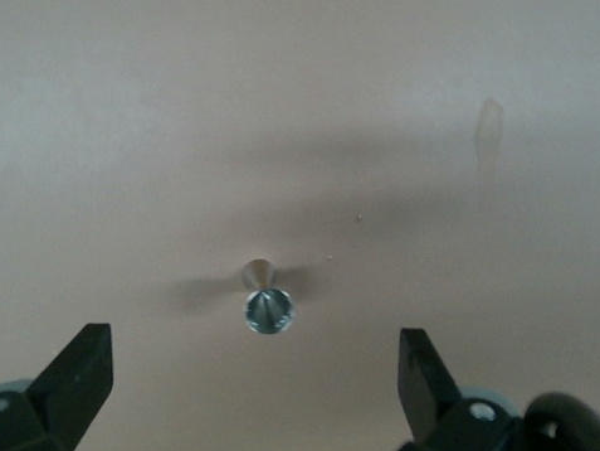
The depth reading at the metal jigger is 49 cm.
